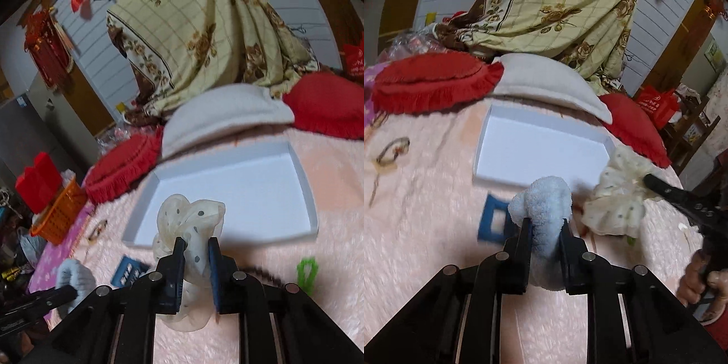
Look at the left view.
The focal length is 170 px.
The range from the camera to the green clip @ column 307, row 270 is 14.7 centimetres.
The distance from the camera to pixel column 163, row 198 minus the distance to pixel column 242, row 207 comes out to 12.9 centimetres.
From the lens, pixel column 161, row 178 is about 45.7 centimetres away.
The actual distance between pixel column 163, row 198 and the green clip @ column 307, row 270 is close to 32.6 centimetres.
The segment joining pixel column 119, row 70 and pixel column 242, row 207 has a length of 128.9 centimetres.
Of pixel column 206, row 85 and pixel column 83, row 79, the more remote from the camera is pixel column 83, row 79.
